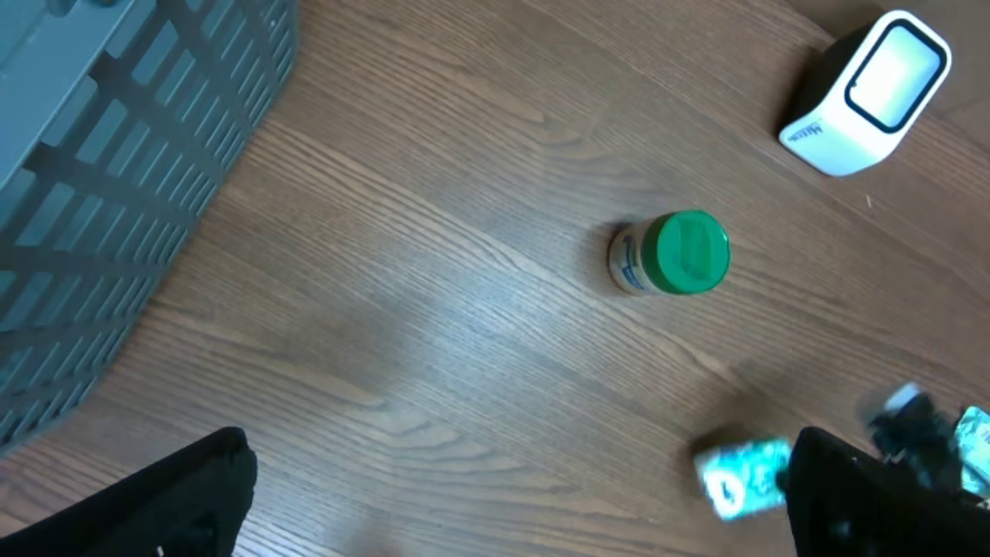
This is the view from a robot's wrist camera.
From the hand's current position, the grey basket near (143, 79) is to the left.
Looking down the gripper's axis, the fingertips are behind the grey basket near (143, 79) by 13.4 centimeters.
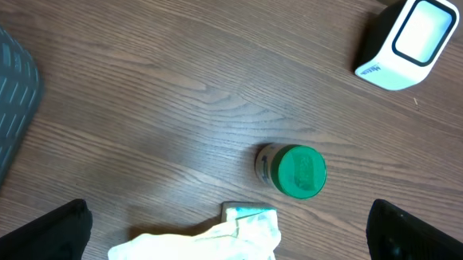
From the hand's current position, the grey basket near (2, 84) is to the left.
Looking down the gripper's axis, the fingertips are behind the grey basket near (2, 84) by 14.8 centimeters.
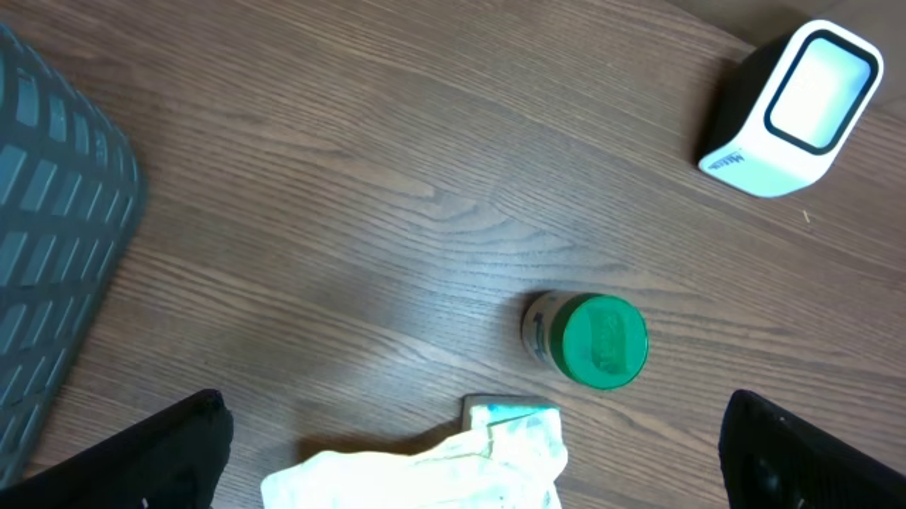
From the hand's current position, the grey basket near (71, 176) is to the left.
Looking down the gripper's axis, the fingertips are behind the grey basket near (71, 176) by 14.6 centimeters.
